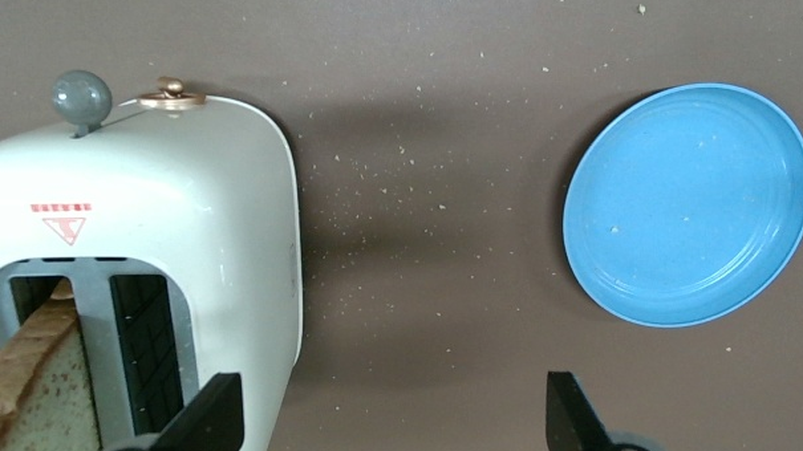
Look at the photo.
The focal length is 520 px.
Input: Am I supposed to move up or down in my camera frame to point at the blue plate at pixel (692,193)?
a) down
b) up
Output: b)
Input: If the end effector should aim straight at the toaster, what in-plane move is needed?
a) right: 105 mm; up: 51 mm
b) right: 105 mm; down: 51 mm
c) left: 105 mm; down: 51 mm
d) left: 105 mm; up: 51 mm
Output: d)
Input: From the wrist camera view, is the blue plate on the gripper's left side?
a) Yes
b) No
Output: b)
Input: Given the gripper's current pointing direction, how far ahead of the fingertips is the blue plate?
a) 366 mm
b) 246 mm
Output: b)
